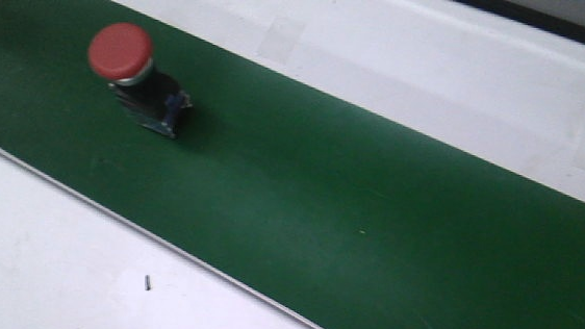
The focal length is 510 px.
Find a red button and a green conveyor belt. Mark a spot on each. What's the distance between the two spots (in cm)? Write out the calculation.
Red button: at (120, 51), depth ≈ 26.8 cm
Green conveyor belt: at (395, 238), depth ≈ 32.7 cm
Difference in the image plane ≈ 18.3 cm
Depth difference = 32.7 − 26.8 = 5.9 cm
Total distance = √(difference in the image plane² + depth difference²) = √(18.3² + 5.9²) = 19.2 cm
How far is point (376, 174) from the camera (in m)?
0.342
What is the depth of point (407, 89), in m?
0.435
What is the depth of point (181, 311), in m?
0.406
